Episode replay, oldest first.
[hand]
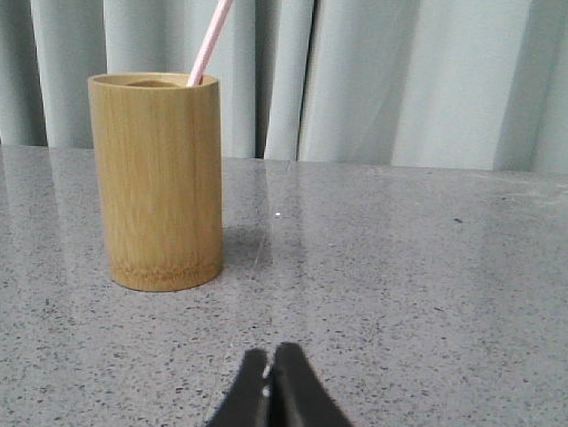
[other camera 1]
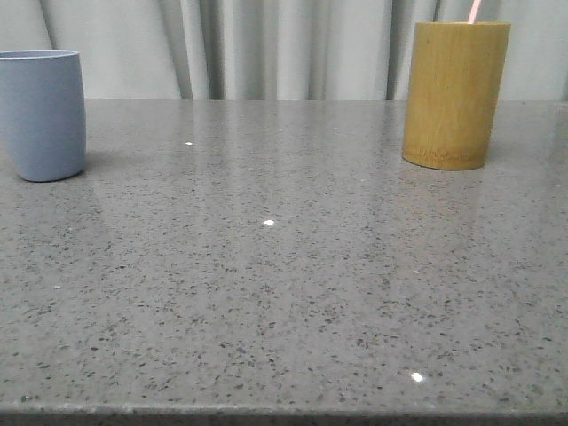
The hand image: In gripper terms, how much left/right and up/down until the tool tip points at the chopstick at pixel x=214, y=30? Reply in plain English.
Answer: The alignment correction needed for the chopstick at pixel x=214, y=30 in the end effector's frame is 1.6 inches left and 2.8 inches up.
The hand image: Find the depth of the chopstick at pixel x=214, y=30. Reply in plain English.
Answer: From where the picture was taken, the chopstick at pixel x=214, y=30 is about 14.3 inches away.
